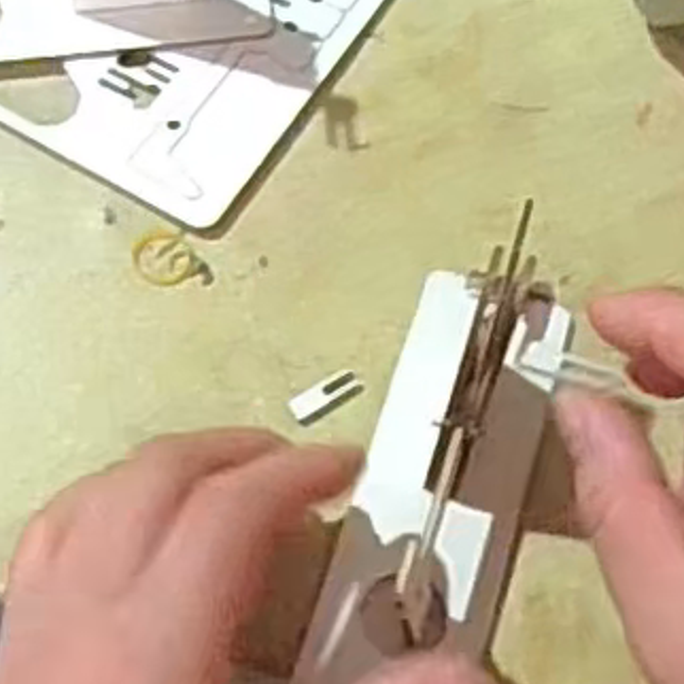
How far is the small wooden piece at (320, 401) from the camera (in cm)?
36.8
